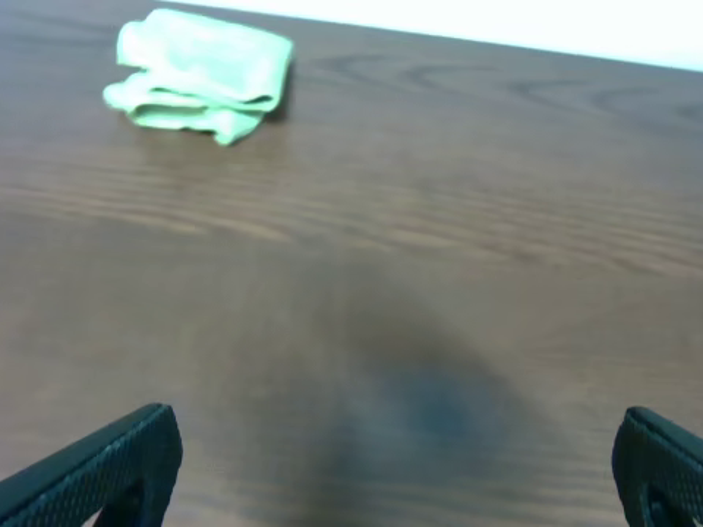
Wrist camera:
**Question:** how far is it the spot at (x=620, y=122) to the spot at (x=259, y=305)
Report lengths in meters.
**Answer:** roughly 0.416 meters

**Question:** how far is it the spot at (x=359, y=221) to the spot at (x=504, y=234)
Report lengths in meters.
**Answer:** roughly 0.113 meters

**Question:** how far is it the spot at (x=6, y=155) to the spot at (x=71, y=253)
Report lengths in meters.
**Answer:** roughly 0.120 meters

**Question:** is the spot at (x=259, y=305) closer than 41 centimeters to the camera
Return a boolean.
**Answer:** true

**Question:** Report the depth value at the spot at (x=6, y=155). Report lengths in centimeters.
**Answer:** roughly 38.0 centimeters

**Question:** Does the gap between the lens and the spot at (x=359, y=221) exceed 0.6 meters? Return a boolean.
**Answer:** false

